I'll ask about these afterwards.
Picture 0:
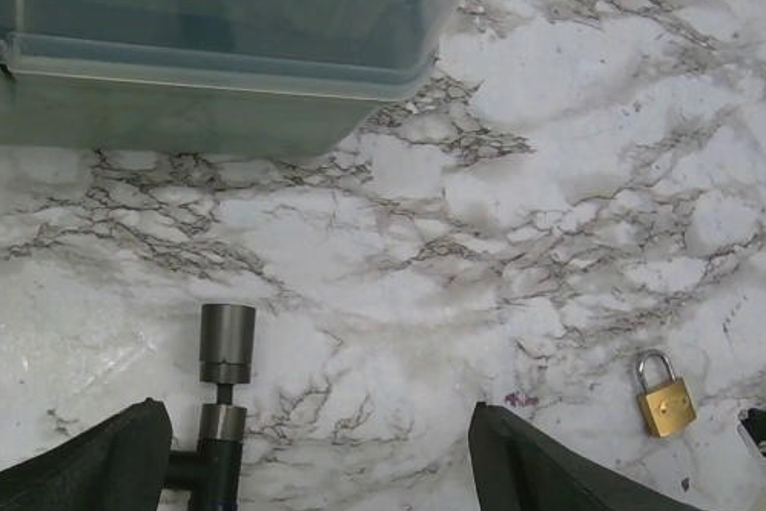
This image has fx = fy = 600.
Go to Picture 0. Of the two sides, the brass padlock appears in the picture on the right.
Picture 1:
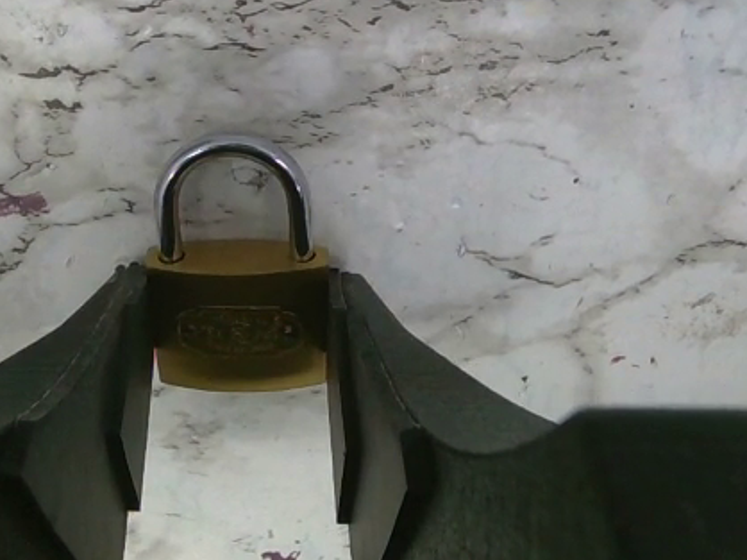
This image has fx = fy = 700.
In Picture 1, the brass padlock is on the left.
